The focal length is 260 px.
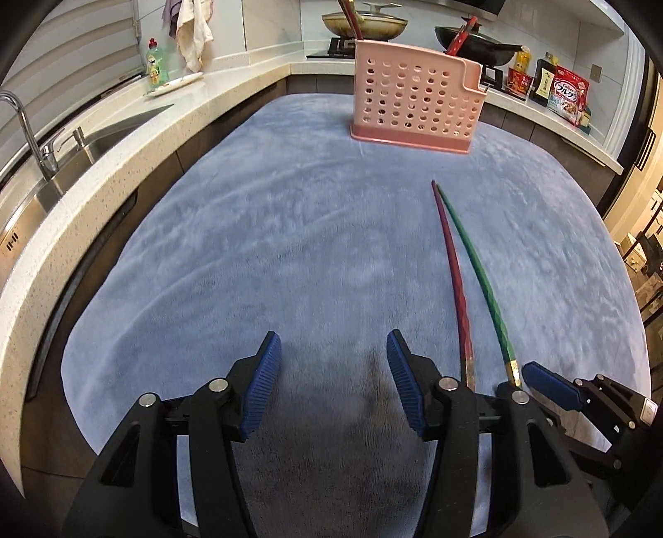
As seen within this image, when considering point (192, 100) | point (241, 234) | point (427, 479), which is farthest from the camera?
point (192, 100)

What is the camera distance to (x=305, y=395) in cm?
13.7

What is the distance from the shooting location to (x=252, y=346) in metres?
0.154

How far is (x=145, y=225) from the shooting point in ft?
0.716

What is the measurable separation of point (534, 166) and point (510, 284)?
33.5cm

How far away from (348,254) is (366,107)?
0.221m

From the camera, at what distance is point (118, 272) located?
179 mm

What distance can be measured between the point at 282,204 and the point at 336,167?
85mm

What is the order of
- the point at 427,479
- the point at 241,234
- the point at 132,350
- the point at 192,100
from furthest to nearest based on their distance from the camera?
the point at 192,100 > the point at 241,234 > the point at 132,350 > the point at 427,479

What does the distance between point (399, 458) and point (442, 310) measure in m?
0.107

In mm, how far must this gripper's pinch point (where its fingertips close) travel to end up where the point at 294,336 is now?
39

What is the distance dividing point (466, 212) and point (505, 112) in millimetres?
650

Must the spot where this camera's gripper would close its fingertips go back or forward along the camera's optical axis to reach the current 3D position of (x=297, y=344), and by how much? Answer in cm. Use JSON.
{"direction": "forward", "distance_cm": 2.6}

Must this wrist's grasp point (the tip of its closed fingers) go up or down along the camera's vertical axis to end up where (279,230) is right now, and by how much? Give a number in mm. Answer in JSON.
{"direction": "up", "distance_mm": 67}

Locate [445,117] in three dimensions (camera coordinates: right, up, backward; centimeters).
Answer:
(15.4, 20.5, -27.7)

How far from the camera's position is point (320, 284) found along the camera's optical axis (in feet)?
0.599

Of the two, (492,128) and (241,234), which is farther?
(492,128)

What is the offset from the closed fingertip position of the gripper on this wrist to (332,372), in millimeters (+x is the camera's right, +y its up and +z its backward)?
(1, -28, -16)

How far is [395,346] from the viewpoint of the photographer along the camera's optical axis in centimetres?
10.6

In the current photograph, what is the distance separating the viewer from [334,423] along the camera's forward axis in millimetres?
128

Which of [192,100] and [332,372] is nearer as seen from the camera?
[332,372]

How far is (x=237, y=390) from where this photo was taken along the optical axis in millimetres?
75

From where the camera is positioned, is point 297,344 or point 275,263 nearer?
point 297,344

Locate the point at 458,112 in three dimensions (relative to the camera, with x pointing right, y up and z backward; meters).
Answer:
(0.171, 0.213, -0.268)

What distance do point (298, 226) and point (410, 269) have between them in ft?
0.326

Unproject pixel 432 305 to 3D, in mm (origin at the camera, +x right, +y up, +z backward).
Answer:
(73, -26, -174)

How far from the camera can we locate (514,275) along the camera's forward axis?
0.630 ft
